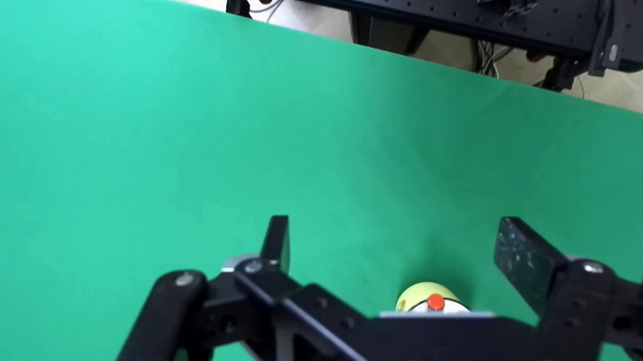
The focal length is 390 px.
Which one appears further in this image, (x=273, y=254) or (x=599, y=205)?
(x=599, y=205)

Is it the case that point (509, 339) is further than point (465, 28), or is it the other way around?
point (465, 28)

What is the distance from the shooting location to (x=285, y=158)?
53.1 centimetres

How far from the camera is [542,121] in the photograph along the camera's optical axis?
498mm

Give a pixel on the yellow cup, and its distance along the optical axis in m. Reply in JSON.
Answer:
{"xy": [416, 293], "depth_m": 0.471}

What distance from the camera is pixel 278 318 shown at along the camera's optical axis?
0.10 meters

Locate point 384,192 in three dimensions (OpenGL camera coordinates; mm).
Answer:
(85, -16, -519)

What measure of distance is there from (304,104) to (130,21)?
0.28m

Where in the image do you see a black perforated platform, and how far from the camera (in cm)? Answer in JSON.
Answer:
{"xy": [457, 10], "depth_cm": 50.3}

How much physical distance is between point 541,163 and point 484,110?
0.10 meters

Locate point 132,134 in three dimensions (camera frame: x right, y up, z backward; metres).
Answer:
(-0.269, 0.066, -0.551)

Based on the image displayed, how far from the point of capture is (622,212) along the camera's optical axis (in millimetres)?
491

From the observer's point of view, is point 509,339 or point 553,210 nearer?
point 509,339

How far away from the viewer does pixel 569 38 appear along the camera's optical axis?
1.613 feet

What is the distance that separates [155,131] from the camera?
54.8cm

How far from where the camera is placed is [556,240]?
49.9 cm

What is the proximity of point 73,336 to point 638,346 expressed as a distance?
66.9 centimetres

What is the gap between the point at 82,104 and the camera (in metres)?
0.56

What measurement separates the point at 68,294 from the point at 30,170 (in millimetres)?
190
